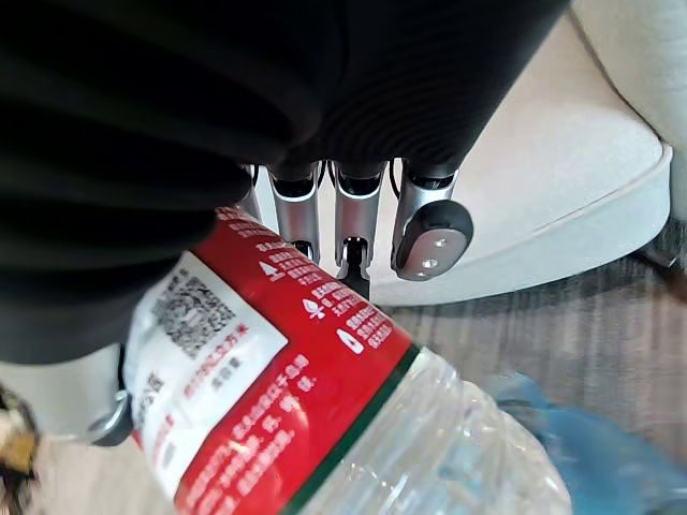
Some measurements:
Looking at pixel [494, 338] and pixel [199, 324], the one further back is pixel [494, 338].
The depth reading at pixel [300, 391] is seventy-two millimetres.
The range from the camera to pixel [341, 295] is eighty-eight millimetres.
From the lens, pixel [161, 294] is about eighty-four millimetres away.
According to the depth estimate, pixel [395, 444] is sixty-nine millimetres from the camera.
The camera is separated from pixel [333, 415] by sixty-nine millimetres.
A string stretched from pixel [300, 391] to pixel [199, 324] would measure thirty millimetres.
